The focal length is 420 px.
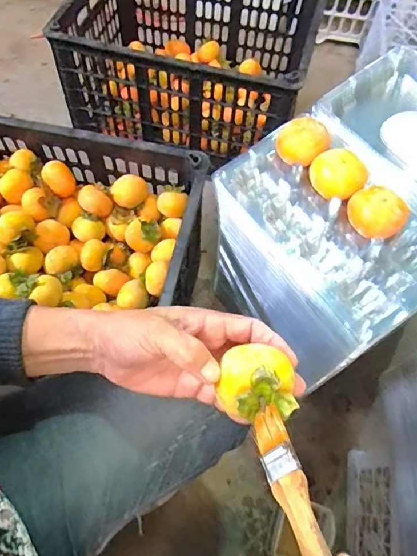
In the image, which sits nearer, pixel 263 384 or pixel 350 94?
pixel 263 384

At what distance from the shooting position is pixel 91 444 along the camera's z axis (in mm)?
370

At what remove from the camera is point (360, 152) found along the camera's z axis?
0.513 metres

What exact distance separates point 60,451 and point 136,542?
15.24 inches

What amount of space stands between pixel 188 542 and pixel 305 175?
0.570m

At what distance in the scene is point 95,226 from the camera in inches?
26.64

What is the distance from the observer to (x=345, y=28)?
1172mm

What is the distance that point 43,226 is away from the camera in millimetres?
647

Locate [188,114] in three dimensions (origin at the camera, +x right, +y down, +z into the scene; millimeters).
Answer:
(-42, -330, 851)

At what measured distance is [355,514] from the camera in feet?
2.200

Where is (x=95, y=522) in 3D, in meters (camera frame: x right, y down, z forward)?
(-0.103, 0.222, 0.383)

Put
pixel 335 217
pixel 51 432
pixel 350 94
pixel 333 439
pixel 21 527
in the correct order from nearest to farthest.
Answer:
pixel 21 527
pixel 51 432
pixel 335 217
pixel 350 94
pixel 333 439

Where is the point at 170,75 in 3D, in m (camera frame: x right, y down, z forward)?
(-0.071, -0.370, 0.768)

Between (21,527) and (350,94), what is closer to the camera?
(21,527)

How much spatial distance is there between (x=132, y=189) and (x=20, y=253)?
20.0 centimetres

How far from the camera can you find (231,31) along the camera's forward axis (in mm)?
997

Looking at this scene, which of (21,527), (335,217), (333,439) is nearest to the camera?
(21,527)

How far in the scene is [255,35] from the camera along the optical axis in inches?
39.15

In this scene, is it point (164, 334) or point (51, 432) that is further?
point (51, 432)

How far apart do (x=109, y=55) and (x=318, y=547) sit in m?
0.801

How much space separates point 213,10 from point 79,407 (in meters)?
0.949

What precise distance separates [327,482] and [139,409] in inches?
19.02

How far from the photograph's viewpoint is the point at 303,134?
1.553 ft
